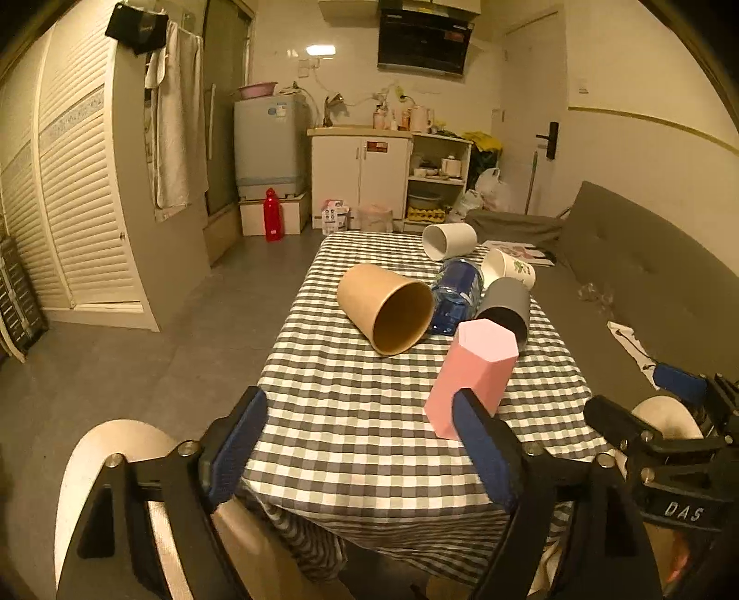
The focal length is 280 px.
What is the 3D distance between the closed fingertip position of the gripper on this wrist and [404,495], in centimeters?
12.1

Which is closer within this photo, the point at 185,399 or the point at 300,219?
the point at 185,399

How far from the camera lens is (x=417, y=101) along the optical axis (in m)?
1.845

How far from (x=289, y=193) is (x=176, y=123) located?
1085mm

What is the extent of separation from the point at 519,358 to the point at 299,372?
264 millimetres

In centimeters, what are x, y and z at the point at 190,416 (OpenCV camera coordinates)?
(-54.2, 32.5, 76.5)

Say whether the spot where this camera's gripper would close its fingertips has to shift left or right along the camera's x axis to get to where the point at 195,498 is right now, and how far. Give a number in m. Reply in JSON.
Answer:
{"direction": "left", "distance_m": 0.040}

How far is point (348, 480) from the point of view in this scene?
0.194 metres

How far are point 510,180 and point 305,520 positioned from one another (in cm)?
234.6

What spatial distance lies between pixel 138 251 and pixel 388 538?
124.8cm

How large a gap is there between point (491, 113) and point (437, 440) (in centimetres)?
272.4

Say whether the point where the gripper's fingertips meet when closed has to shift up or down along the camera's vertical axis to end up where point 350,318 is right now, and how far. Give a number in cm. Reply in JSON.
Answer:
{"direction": "up", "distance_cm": 3.1}

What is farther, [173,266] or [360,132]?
[360,132]

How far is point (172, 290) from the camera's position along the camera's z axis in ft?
3.867

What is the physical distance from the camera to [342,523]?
0.182 m

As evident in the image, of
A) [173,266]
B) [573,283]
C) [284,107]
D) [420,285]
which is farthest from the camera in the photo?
[284,107]

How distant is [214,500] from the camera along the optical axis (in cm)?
5.9

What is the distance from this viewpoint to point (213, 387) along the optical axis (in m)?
0.874

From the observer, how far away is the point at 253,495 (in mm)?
186

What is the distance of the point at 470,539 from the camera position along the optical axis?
0.712 feet

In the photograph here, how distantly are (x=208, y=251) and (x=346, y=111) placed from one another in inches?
62.14

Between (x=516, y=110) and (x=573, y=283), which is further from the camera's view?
(x=516, y=110)

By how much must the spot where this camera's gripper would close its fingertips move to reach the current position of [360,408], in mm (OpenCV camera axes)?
(2, 51, 124)

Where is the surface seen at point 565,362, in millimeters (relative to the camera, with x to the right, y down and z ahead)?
(274, 61, 301)

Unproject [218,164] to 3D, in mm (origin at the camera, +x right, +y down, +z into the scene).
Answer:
(-937, -1019, 1543)

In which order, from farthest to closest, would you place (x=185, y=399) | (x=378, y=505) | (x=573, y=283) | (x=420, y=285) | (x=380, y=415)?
(x=573, y=283) → (x=185, y=399) → (x=420, y=285) → (x=380, y=415) → (x=378, y=505)

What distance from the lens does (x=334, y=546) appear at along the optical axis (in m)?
0.268
